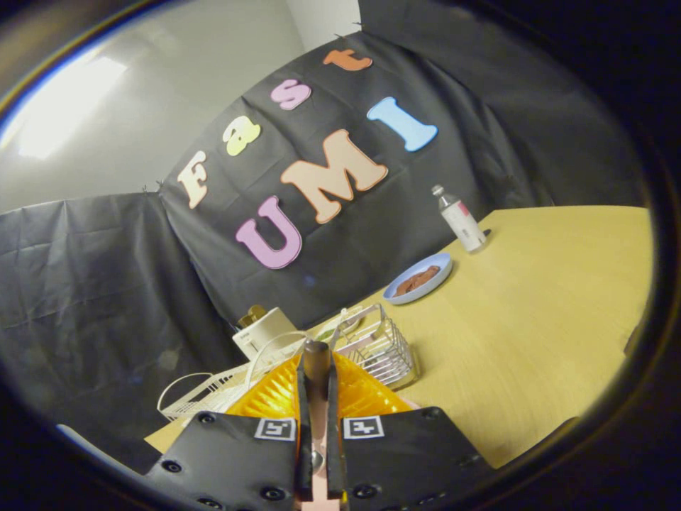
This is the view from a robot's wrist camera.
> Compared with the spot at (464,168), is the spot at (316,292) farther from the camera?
yep
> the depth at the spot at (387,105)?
approximately 731 mm
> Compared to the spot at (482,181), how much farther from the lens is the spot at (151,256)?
approximately 262 mm
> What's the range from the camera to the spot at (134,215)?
approximately 966 mm
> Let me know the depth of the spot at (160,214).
approximately 1103 mm
